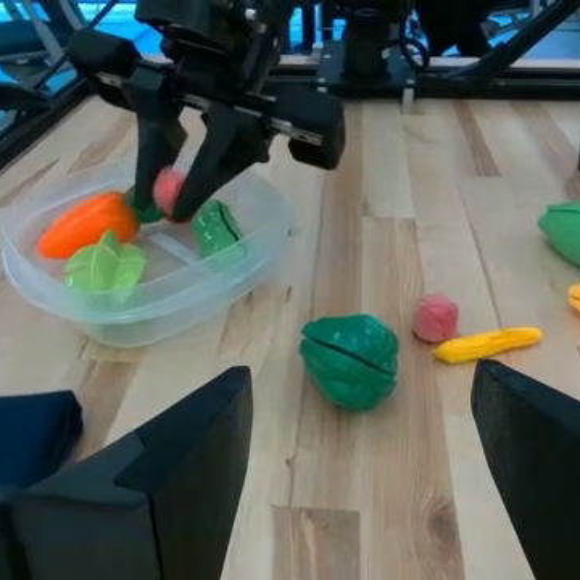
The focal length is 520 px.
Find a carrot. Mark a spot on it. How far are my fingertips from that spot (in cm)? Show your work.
Where the fingertips would meet: pixel (359, 387), depth ≈ 11.0 cm
Carrot: pixel (103, 215), depth ≈ 37.0 cm
Forward = object depth − fingertip depth = 37.0 − 11.0 = 26.0 cm
Right of the fingertips ≈ -15.8 cm
Down from the fingertips ≈ -7.7 cm
Straight-line distance = √(forward² + right² + down²) = √(26.0² + (-15.8)² + (-7.7)²) = 31.4 cm
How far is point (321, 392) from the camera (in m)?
0.289
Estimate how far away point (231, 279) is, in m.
0.302
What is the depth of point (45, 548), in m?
0.040
